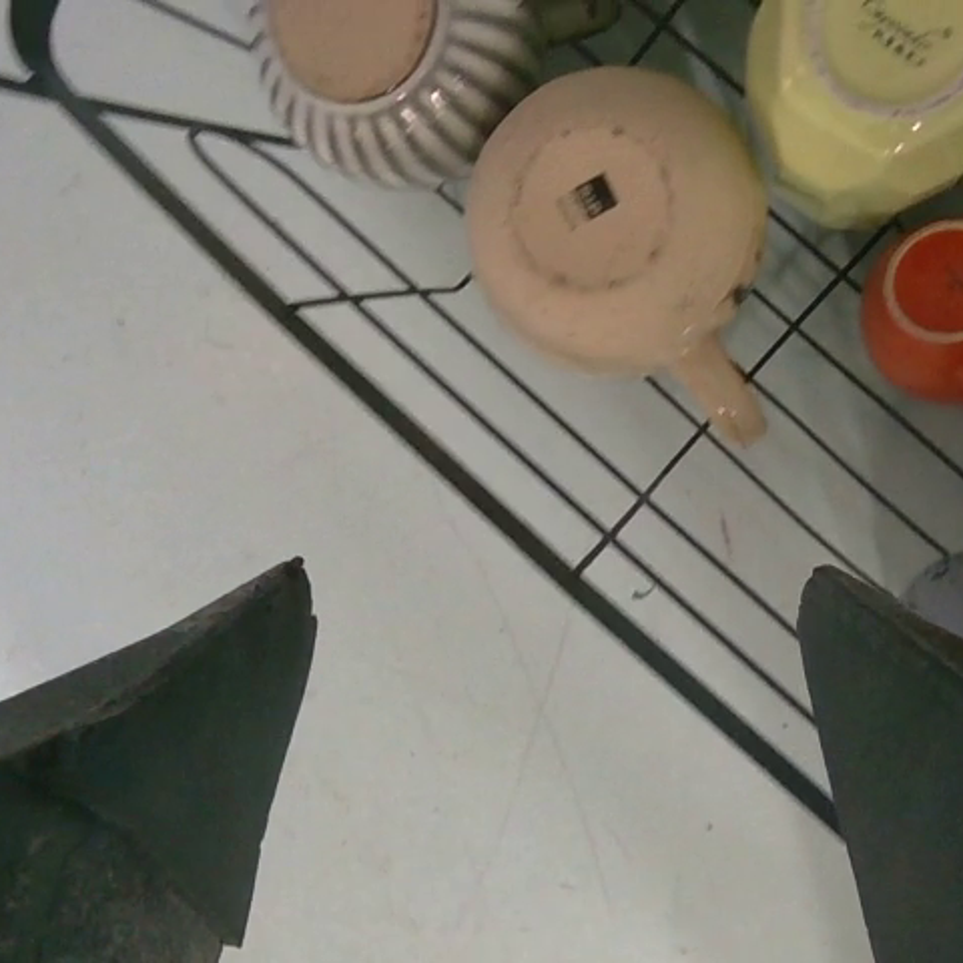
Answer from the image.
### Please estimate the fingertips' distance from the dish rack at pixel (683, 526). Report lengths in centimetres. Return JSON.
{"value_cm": 24.0}

